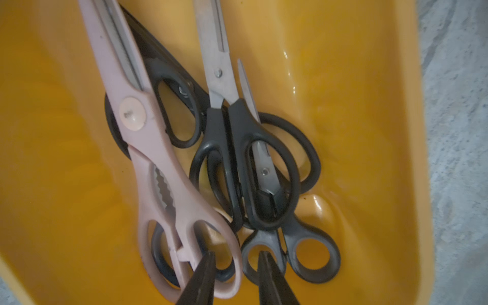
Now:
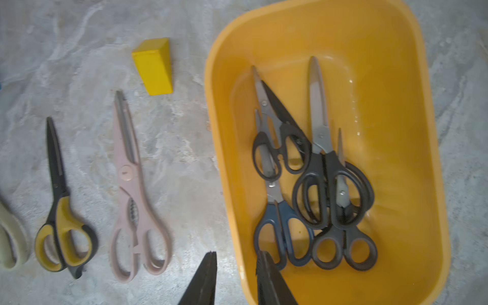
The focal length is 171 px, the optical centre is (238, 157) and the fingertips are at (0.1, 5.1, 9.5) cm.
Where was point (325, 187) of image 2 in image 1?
[232, 166]
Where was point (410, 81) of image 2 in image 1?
out of view
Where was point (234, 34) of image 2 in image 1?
out of view
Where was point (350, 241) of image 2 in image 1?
[292, 243]
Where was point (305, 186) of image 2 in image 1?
[209, 166]
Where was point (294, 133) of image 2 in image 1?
[166, 74]
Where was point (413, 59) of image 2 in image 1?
out of view
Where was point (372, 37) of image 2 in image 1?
out of view
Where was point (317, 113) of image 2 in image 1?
[208, 31]
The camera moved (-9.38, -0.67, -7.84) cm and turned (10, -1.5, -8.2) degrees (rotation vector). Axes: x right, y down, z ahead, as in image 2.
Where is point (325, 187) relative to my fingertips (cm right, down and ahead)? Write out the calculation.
Match in image 1: (232, 166)
Lens distortion: small
With the camera's turn undone = (232, 166) rotated by (-10, 1.5, 8.2) degrees = (233, 196)
Parallax in x = 233 - 325 = -92 px
Pixels from centre = 233 - 238 = -5 px
Depth = (focal length * move right - pixels from centre * move ahead) / parallax = (171 * (-9.38) - (-5) * (-7.84)) / (-92) = (-1603.98 - 39.2) / (-92) = -1643.18 / (-92) = 17.9 cm
Right of the camera: about 9.1 cm
Down from the camera: about 2.9 cm
From the fingertips = (right, down, depth) - fingertips = (9.1, 2.9, 17.9) - (0.1, 5.1, 9.5) = (9.0, -2.2, 8.4) cm
Between the fingers? no
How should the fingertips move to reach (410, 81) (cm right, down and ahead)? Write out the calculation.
Match in image 1: out of view, so can't triangulate
Depth: about 13.8 cm
Right of the camera: about 13.9 cm
Down from the camera: about -5.8 cm
From the fingertips = (right, down, depth) - fingertips = (13.9, -5.8, 13.8) - (0.1, 5.1, 9.5) = (13.8, -10.9, 4.3) cm
Between the fingers? no
